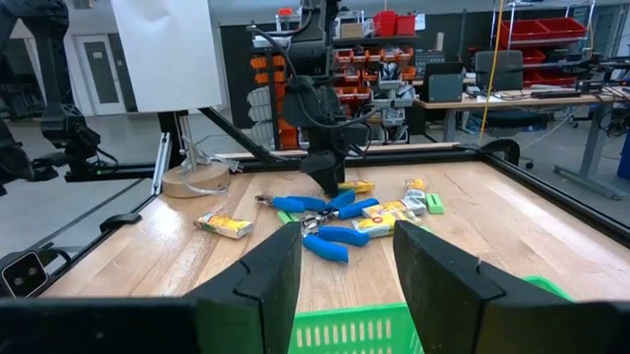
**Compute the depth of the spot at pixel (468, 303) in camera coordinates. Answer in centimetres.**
6.4 cm.

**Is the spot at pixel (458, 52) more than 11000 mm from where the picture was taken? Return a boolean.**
False

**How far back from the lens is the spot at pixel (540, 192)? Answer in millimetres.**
552 mm.

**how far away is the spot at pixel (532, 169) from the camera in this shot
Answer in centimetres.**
292.5 cm.

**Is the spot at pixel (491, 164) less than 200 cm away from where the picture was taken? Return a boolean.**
True

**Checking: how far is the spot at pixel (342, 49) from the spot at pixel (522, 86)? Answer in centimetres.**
175.8 cm.

